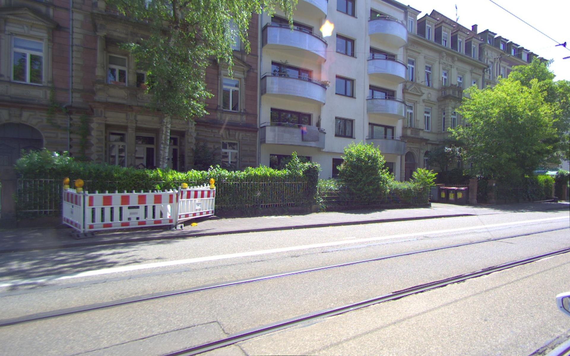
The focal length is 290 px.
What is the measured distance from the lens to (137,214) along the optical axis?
949 centimetres

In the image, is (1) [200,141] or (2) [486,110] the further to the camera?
(2) [486,110]

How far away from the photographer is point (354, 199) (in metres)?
14.6

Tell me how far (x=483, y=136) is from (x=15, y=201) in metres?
28.7

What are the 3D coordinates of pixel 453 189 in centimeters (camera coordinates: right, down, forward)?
(1122, 57, 1969)

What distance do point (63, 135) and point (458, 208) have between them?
18982 mm

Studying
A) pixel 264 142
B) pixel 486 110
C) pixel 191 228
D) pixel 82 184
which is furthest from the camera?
pixel 486 110

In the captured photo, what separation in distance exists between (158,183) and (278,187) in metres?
4.69

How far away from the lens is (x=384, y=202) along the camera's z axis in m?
15.5

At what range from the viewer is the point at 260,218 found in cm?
988

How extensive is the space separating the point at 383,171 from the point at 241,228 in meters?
9.95

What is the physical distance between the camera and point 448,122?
2706 cm

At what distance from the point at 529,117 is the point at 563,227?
16026 mm

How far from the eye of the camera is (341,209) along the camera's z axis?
12764 mm

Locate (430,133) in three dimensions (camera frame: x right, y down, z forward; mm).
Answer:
(13222, -4119, 26992)

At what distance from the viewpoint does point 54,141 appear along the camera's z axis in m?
13.1

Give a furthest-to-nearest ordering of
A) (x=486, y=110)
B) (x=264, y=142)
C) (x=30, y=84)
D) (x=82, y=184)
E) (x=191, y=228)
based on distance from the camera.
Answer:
(x=486, y=110) → (x=264, y=142) → (x=30, y=84) → (x=82, y=184) → (x=191, y=228)

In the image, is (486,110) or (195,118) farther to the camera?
(486,110)

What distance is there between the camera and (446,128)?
2646 cm

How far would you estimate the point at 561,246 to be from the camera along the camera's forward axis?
6.57m

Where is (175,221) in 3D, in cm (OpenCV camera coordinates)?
(-326, 115, 852)

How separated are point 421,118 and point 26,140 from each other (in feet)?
89.7

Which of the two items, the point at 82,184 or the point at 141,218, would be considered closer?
the point at 141,218
